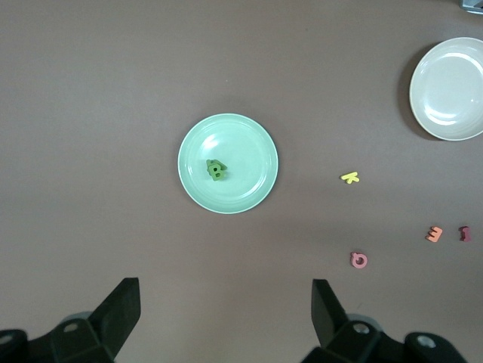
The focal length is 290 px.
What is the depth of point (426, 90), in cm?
59.5
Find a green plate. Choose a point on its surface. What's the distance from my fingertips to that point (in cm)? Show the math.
Where the fingertips would meet: at (225, 295), depth ≈ 16.4 cm
Green plate: at (230, 139), depth ≈ 59.9 cm
Ahead = object depth - fingertip depth = 59.9 - 16.4 = 43.5 cm
Right of the fingertips ≈ -1.7 cm
Down from the fingertips ≈ -15.4 cm
Total distance = √(ahead² + right² + down²) = √(43.5² + (-1.7)² + (-15.4)²) = 46.2 cm
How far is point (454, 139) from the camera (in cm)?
59.9
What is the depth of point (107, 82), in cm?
58.3
